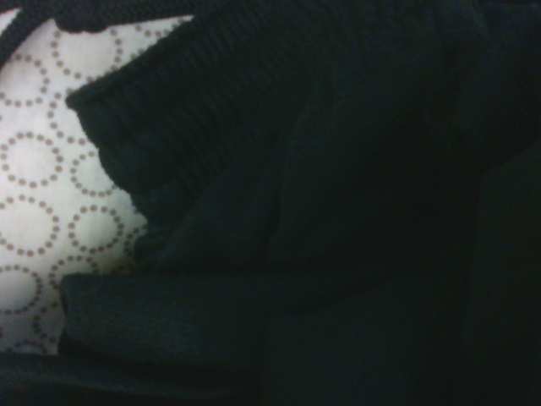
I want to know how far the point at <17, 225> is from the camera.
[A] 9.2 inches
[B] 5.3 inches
[B]
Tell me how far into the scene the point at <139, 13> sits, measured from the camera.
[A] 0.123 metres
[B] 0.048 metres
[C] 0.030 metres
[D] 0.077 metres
[A]
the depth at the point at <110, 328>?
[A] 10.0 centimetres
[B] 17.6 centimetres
[A]
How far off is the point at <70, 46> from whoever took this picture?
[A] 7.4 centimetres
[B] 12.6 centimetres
[B]
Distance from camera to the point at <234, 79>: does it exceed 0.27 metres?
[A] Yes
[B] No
[B]
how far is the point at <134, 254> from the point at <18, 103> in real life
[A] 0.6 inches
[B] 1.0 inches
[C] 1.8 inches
[C]
